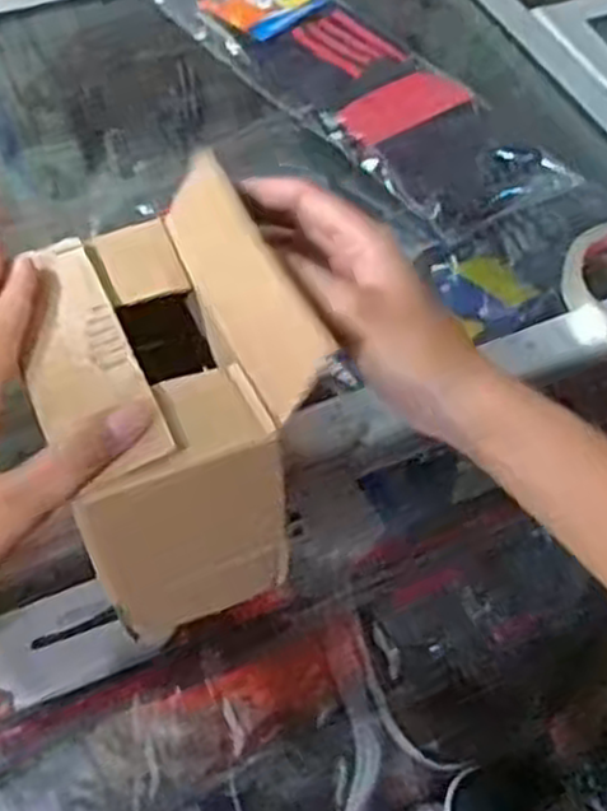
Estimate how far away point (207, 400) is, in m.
0.378
